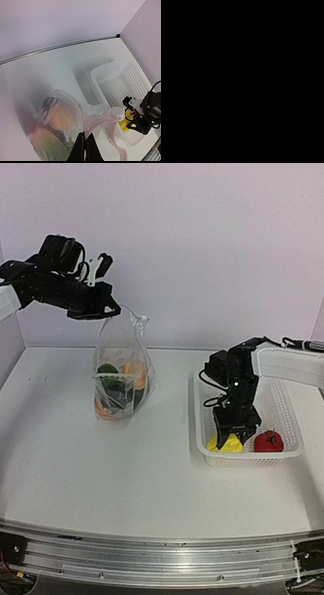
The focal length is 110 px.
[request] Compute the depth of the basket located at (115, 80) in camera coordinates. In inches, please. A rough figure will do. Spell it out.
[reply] Twenty-two inches.
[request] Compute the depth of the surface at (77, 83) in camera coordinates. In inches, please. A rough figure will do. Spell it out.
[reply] Twenty inches.
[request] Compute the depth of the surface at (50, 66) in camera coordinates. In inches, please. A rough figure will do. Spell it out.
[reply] Nineteen inches.
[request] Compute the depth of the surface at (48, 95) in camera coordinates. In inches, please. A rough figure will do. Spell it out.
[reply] Seventeen inches.
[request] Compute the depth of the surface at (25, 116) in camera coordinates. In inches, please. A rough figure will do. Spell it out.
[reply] Fifteen inches.
